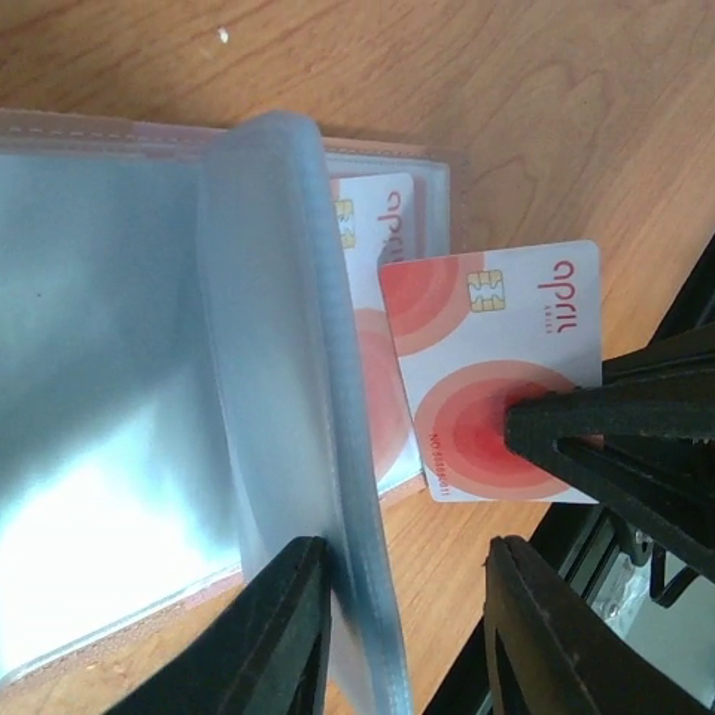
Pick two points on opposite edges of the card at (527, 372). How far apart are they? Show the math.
Actual size ~ 5.3 cm
Endpoints: (403, 374), (601, 371)
Size in the image = sqrt((601 - 403)**2 + (374 - 371)**2) = 198 px
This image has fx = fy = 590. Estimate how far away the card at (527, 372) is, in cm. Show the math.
Distance from the camera = focal length * actual size / size in the image = 590 * 5.3 / 198 = 15.8 cm
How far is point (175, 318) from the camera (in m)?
0.119
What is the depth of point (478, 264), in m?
0.144
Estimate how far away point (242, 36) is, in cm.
12.0
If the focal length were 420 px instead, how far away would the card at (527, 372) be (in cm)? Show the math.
Distance from the camera = focal length * actual size / size in the image = 420 * 5.3 / 198 = 11.2 cm
